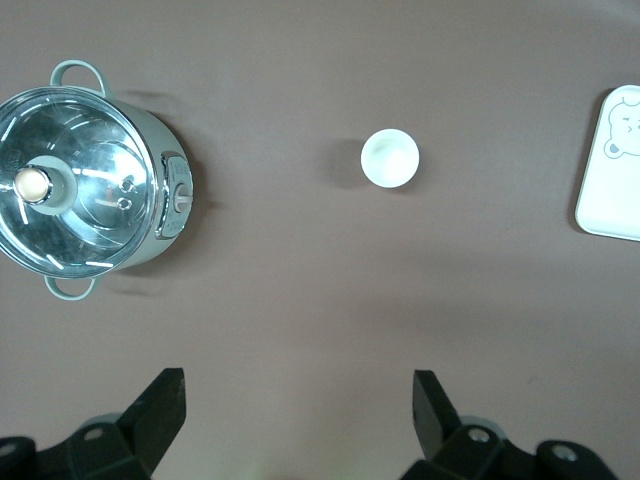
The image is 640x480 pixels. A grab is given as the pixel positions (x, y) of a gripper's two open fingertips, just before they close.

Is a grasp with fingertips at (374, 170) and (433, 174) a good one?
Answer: No

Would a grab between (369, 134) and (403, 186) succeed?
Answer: Yes

